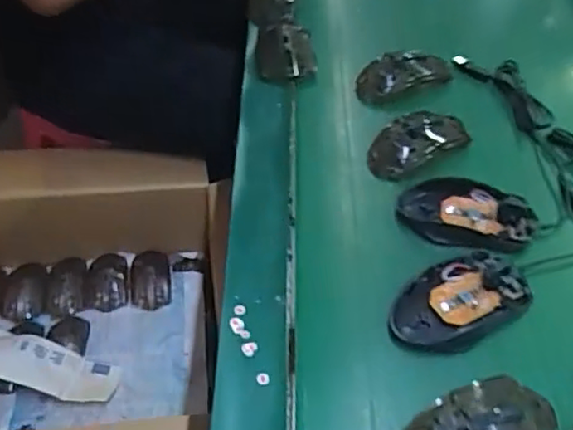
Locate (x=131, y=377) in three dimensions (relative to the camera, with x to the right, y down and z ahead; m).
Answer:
(-0.214, 0.224, 0.875)

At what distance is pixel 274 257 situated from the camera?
51.1 centimetres

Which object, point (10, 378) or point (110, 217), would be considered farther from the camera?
point (110, 217)

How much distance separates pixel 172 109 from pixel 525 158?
2.476 ft

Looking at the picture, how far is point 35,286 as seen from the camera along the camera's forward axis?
0.965m

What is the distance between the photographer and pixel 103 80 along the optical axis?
121.4cm

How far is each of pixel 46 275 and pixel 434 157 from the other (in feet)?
2.160

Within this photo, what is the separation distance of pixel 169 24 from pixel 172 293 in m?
0.451

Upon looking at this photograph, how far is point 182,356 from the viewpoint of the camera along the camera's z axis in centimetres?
89.4

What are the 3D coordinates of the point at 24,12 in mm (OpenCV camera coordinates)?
(-491, -380, 1205)

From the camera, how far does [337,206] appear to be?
0.579 meters

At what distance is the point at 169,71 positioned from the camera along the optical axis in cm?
112.7

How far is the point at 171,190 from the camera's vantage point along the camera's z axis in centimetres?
94.2

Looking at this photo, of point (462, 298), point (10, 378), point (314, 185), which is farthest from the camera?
point (10, 378)

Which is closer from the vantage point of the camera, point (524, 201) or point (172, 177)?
point (524, 201)

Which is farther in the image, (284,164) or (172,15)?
(172,15)

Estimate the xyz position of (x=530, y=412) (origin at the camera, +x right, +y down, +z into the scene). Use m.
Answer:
(0.158, 0.128, 0.408)

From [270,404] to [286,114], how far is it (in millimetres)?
309

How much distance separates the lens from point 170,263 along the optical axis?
1.021 meters

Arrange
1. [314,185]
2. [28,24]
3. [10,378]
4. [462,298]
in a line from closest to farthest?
[462,298] → [314,185] → [10,378] → [28,24]

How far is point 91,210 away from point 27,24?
487mm

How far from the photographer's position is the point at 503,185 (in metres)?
0.566

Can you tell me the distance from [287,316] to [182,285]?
52.5 cm
